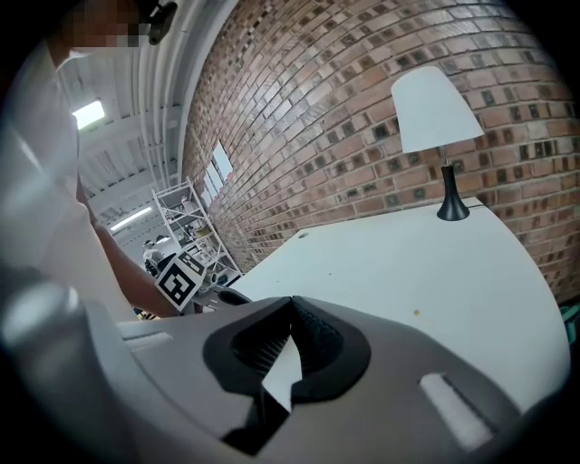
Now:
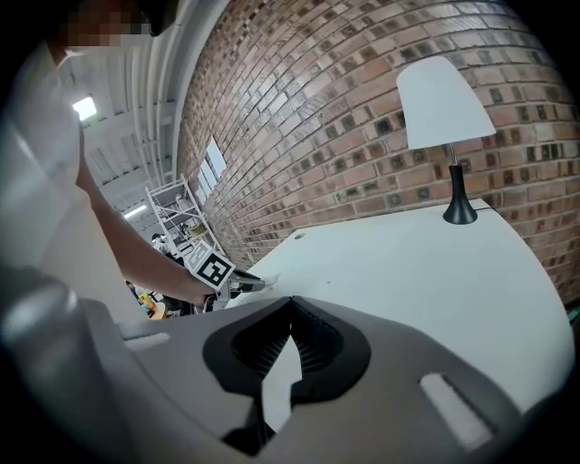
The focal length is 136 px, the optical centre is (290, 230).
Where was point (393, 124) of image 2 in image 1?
[390, 129]
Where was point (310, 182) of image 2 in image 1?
[313, 184]
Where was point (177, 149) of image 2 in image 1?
[182, 152]
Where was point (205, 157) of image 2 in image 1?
[211, 160]
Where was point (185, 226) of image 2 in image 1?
[190, 227]
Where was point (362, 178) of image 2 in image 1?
[361, 180]
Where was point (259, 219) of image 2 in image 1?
[264, 220]
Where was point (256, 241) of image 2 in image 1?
[261, 241]
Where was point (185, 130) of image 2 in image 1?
[191, 134]
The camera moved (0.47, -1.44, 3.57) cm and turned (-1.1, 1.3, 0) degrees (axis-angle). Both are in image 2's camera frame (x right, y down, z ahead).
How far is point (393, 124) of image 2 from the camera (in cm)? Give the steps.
In image 1: (390, 129)
Lens distortion: too large to triangulate
Depth by eye ≈ 28.7 cm
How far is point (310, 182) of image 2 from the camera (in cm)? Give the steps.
In image 1: (313, 184)
Lens distortion: small
With the camera's turn undone = (313, 184) rotated by (1.1, -1.3, 0) degrees = (310, 181)
Disparity in y = 181 - 182 = -1 px, too small to triangulate
Depth by eye ≈ 57.9 cm
